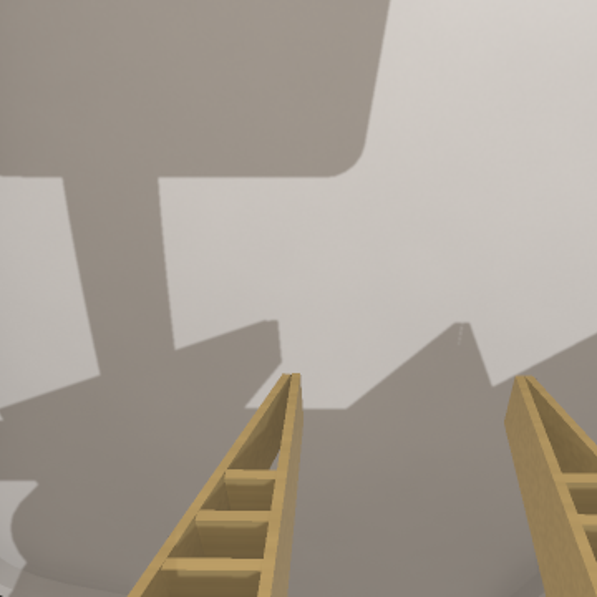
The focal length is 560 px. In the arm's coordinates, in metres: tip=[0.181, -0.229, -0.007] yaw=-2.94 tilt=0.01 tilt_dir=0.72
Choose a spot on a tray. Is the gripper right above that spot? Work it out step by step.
Tray: pixel (364, 261)
Going straight down, the gripper lands at: (398, 311)
Gap right in the picture ≈ -0.009 m
Gap up in the picture ≈ 0.013 m
Picture right, in the arm's axes = (cos(yaw), sin(yaw)) = (cos(-2.94), sin(-2.94)) = (-0.980, -0.200)
Picture up, in the arm's axes = (-sin(yaw), cos(yaw)) = (0.200, -0.980)
Move = gap right × picture right + gap up × picture up = -0.009 × (-0.980, -0.200) + 0.013 × (0.200, -0.980) = (0.011, -0.011) m
Target = tip + move = (0.181, -0.229) + (0.011, -0.011) = (0.192, -0.240) m
Distance to move = √(0.011² + (-0.011)²) = 0.016 m
Lined up (within 0.02 m)? 0.016 < 0.02, so yes
